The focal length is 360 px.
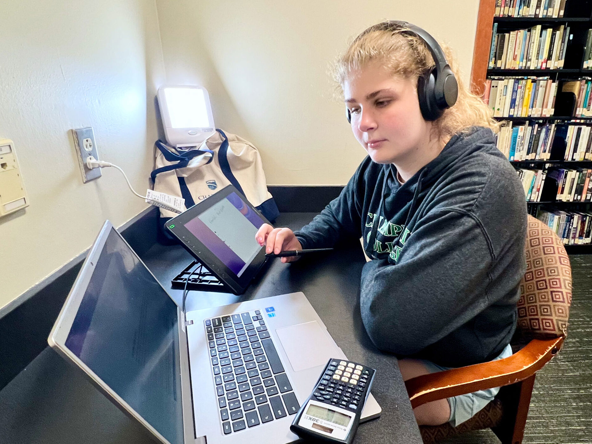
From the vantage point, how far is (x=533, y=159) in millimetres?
2445

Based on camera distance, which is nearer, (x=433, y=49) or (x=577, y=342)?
(x=433, y=49)

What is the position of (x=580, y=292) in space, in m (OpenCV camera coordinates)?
(1.60, 0.40, 2.08)

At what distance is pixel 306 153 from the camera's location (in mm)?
1407

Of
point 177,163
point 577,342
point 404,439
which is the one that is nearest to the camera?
point 404,439

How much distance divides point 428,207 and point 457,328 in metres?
0.24

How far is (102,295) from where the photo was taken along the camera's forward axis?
455 millimetres

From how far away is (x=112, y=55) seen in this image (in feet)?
3.06

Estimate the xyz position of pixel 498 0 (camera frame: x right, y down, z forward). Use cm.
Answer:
(119, -130, 215)

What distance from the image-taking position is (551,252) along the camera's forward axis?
2.63ft

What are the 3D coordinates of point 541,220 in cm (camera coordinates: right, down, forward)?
(176, -1, 264)

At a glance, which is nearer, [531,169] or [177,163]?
[177,163]

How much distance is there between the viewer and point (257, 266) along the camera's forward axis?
0.87 metres

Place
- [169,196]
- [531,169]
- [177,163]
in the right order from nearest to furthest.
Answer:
1. [169,196]
2. [177,163]
3. [531,169]

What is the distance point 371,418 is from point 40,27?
0.88 m

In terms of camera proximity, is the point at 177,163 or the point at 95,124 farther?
the point at 177,163

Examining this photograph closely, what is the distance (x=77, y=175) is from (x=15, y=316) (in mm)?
330

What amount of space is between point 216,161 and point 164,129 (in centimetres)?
21

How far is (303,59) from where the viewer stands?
4.26 feet

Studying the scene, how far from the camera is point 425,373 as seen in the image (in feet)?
2.39

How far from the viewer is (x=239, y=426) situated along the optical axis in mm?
463

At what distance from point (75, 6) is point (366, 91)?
66cm

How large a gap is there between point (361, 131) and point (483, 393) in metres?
0.61
